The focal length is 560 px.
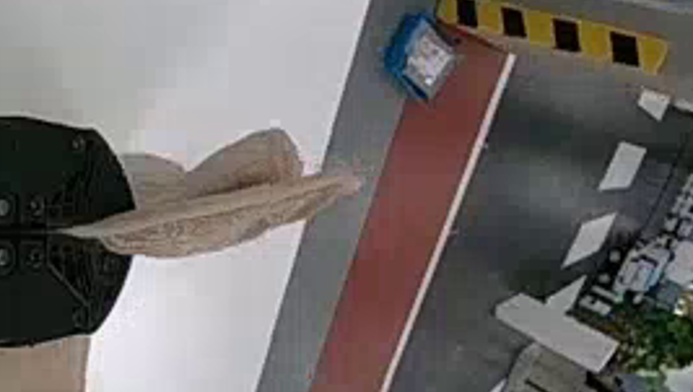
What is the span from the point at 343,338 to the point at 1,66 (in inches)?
102.18

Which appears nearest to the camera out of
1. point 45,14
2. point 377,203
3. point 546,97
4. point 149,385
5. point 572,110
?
point 45,14

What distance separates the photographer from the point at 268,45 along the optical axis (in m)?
0.45

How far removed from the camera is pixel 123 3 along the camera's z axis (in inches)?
13.57

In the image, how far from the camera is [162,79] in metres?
0.39

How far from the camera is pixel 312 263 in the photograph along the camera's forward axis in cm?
225.5

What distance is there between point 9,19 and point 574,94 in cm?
429.8

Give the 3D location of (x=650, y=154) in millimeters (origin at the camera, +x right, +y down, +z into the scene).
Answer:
(4041, -543, 7691)

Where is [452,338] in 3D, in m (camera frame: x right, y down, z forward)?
(0.776, 1.050, 4.100)

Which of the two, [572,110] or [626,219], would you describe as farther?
[626,219]

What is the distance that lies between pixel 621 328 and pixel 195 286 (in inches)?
337.30

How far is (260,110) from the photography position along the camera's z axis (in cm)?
47.0

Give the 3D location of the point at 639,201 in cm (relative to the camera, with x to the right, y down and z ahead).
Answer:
(442.4, 9.0, 867.3)

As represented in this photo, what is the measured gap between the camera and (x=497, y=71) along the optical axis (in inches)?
112.18

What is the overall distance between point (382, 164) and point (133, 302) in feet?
6.37

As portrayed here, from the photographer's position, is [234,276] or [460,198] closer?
[234,276]

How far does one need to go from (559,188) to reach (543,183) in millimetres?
513

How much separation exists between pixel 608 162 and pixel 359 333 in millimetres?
4153

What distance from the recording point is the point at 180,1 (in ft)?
1.23

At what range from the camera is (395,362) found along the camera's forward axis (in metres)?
3.28

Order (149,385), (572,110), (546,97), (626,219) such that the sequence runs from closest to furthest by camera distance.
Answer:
(149,385) → (546,97) → (572,110) → (626,219)

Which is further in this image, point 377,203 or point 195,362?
point 377,203

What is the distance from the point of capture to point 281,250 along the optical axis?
564mm
